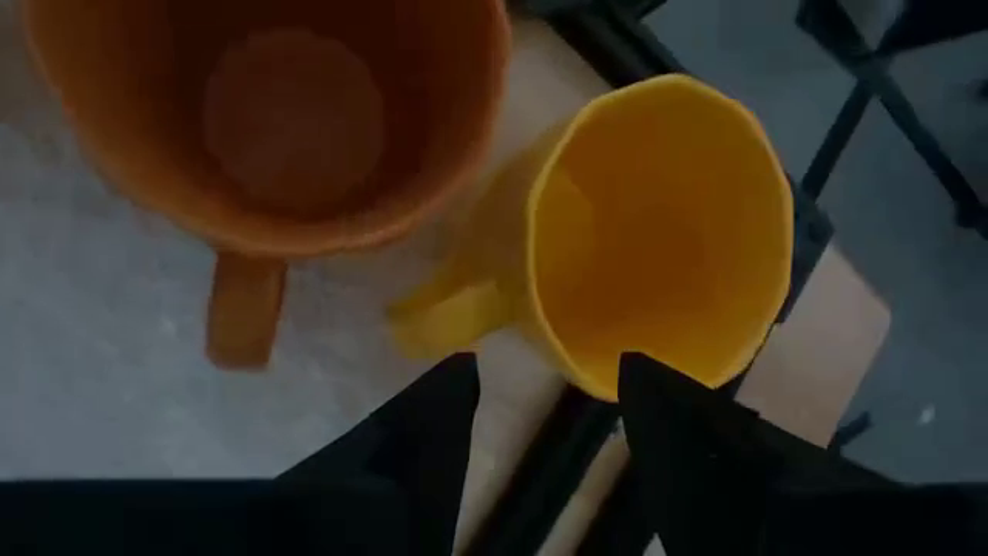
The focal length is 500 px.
Sideways distance, fingertips to the yellow faceted mug at x=664, y=232? Roughly is fine. Reply in plain English.

It comes to 0.06 metres to the right.

how much further forward from the jaw tips to the yellow faceted mug at x=664, y=232
Roughly is fine. Reply in plain English.

0.10 metres or so.

How far am I from the orange round mug at x=286, y=115, measured at the fingertips? Roughly is fine. Reply in plain English.

About 0.13 metres from the orange round mug at x=286, y=115.

